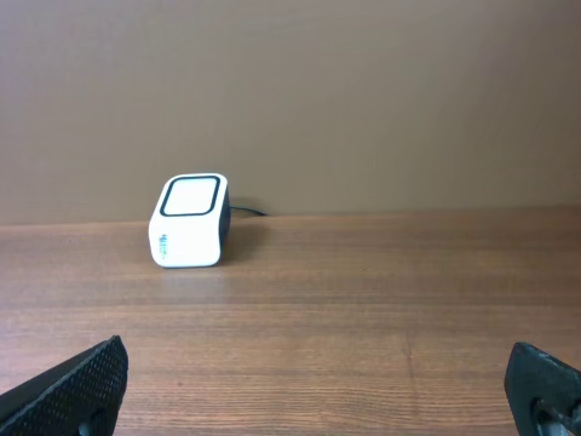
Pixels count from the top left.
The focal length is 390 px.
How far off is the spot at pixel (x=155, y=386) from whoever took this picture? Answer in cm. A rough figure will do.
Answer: 34 cm.
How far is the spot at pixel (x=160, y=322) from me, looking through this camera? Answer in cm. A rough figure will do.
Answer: That's 42 cm.
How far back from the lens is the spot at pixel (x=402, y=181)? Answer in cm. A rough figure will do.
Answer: It's about 61 cm away.
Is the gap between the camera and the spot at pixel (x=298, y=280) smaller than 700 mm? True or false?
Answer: True
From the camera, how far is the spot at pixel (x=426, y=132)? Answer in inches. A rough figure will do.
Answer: Depth: 23 in.
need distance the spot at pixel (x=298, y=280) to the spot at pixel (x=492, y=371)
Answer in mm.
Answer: Straight line: 227 mm.
